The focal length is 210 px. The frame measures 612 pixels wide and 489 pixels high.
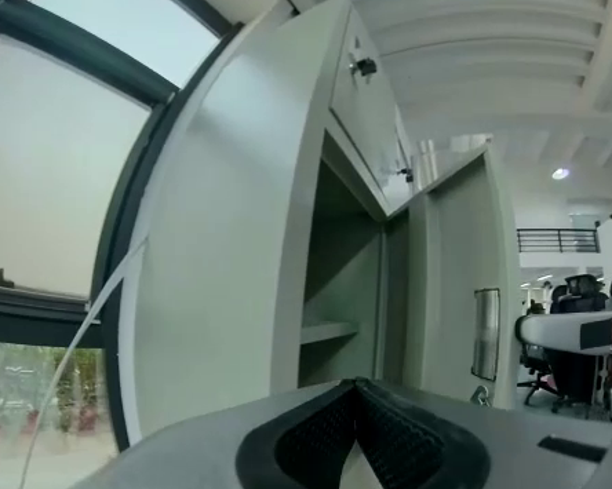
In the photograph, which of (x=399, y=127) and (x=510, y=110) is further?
(x=510, y=110)

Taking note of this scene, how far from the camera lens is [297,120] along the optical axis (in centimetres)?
18.5

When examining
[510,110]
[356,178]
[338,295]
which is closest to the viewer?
[356,178]

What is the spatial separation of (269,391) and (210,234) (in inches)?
6.34

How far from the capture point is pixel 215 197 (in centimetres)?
23.2

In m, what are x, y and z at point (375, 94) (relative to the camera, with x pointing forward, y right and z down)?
(0.375, 0.128, -0.314)

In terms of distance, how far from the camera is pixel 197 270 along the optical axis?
21.3 cm

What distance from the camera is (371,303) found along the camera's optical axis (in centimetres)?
37.9

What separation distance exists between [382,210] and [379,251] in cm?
8.6

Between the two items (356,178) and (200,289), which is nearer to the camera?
(200,289)

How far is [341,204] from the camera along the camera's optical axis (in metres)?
0.416

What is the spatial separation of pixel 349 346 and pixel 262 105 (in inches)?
16.67

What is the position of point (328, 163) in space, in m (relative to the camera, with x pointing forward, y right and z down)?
(0.250, 0.025, -0.099)

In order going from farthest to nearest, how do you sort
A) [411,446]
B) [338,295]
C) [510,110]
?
1. [510,110]
2. [338,295]
3. [411,446]

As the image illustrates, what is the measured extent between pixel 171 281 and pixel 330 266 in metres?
0.306

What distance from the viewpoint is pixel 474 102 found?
119.8 centimetres

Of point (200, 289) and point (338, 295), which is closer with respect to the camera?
point (200, 289)

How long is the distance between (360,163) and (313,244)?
257mm

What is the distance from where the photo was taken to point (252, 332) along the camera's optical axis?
140mm

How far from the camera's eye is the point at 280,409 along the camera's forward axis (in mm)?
70

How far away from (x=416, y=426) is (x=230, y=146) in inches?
11.99

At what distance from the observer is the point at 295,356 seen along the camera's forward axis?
0.143 metres

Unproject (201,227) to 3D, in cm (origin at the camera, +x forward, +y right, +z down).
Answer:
(23.3, -11.8, -2.0)
